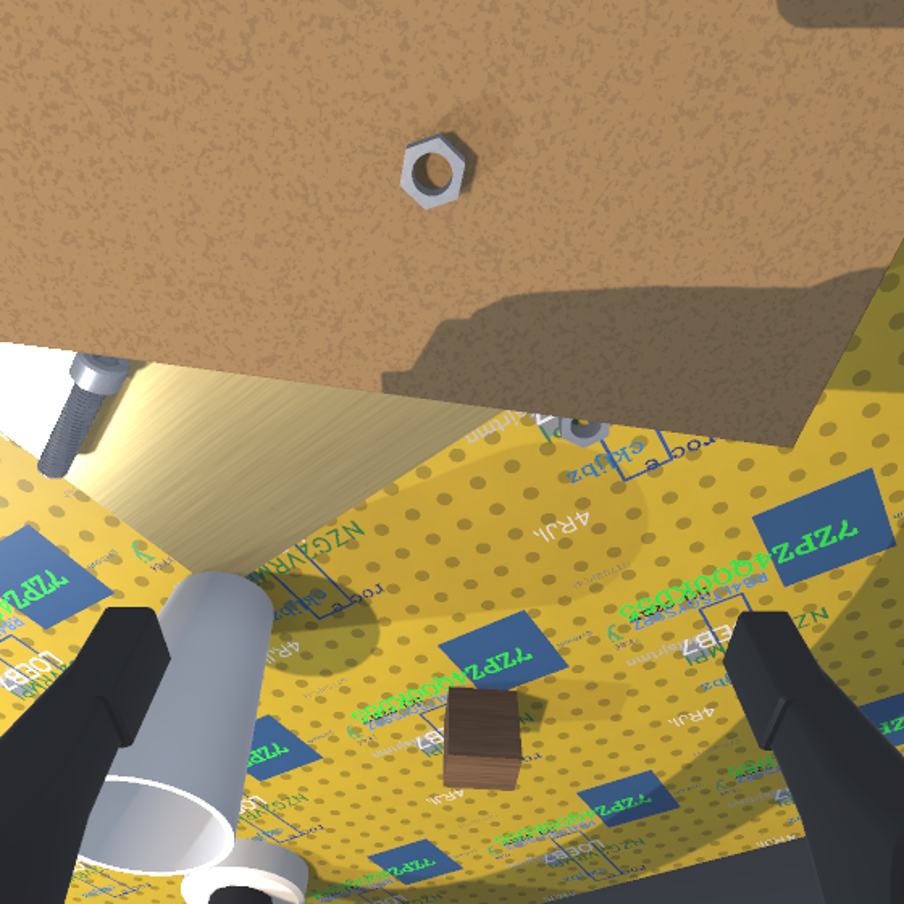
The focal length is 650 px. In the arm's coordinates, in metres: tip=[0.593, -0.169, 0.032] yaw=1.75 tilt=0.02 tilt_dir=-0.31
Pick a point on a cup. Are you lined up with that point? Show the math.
Cup: at (188, 736)
Spot straight below the gripper: (451, 393)
Error right in the image ≈ -0.098 m
Error up in the image ≈ -0.139 m
Image right, in the arm's axes = (cos(yaw), sin(yaw)) = (cos(1.75), sin(1.75)) = (-0.178, 0.984)
Image up, in the arm's axes = (-sin(yaw), cos(yaw)) = (-0.984, -0.178)
Move = error right × image right + error up × image up = -0.098 × (-0.178, 0.984) + (-0.139) × (-0.984, -0.178) = (0.154, -0.072) m
Goal = tip + move = (0.593, -0.169) + (0.154, -0.072) = (0.747, -0.241) m
Length of the move = √(0.154² + (-0.072)²) = 0.170 m
Lined up (within 0.02 m)? 0.170 ≥ 0.02, so no
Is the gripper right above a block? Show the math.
Block: at (481, 740)
Spot straight below the gripper: (451, 393)
Error right in the image ≈ 0.016 m
Error up in the image ≈ -0.234 m
Image right, in the arm's axes = (cos(yaw), sin(yaw)) = (cos(1.75), sin(1.75)) = (-0.178, 0.984)
Image up, in the arm's axes = (-sin(yaw), cos(yaw)) = (-0.984, -0.178)
Move = error right × image right + error up × image up = 0.016 × (-0.178, 0.984) + (-0.234) × (-0.984, -0.178) = (0.227, 0.057) m
Goal = tip + move = (0.593, -0.169) + (0.227, 0.057) = (0.820, -0.112) m
Length of the move = √(0.227² + 0.057²) = 0.234 m
Lined up (within 0.02 m)? 0.234 ≥ 0.02, so no
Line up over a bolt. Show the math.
Bolt: at (81, 409)
Spot straight below the gripper: (451, 393)
Error right in the image ≈ -0.145 m
Error up in the image ≈ -0.041 m
Image right, in the arm's axes = (cos(yaw), sin(yaw)) = (cos(1.75), sin(1.75)) = (-0.178, 0.984)
Image up, in the arm's axes = (-sin(yaw), cos(yaw)) = (-0.984, -0.178)
Move = error right × image right + error up × image up = -0.145 × (-0.178, 0.984) + (-0.041) × (-0.984, -0.178) = (0.066, -0.135) m
Goal = tip + move = (0.593, -0.169) + (0.066, -0.135) = (0.659, -0.304) m
Length of the move = √(0.066² + (-0.135)²) = 0.150 m
Lined up before the move (within 0.02 m)? 0.150 ≥ 0.02, so no
